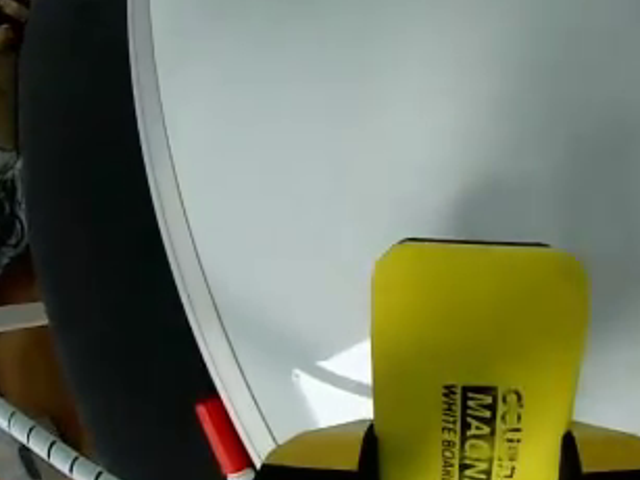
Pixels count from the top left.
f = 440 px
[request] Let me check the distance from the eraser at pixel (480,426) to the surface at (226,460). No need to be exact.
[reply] 15 centimetres.
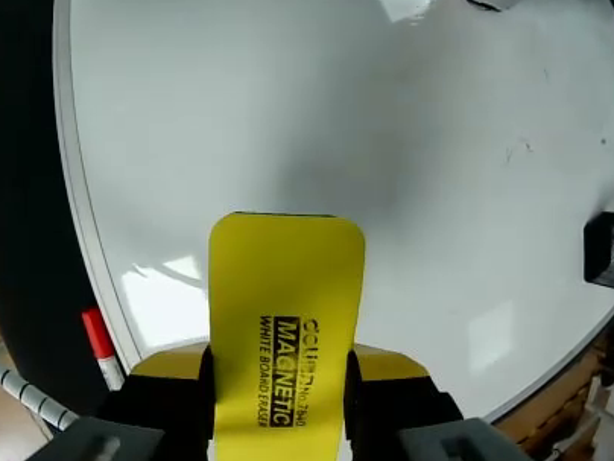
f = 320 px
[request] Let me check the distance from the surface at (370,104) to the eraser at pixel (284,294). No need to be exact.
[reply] 17 centimetres.
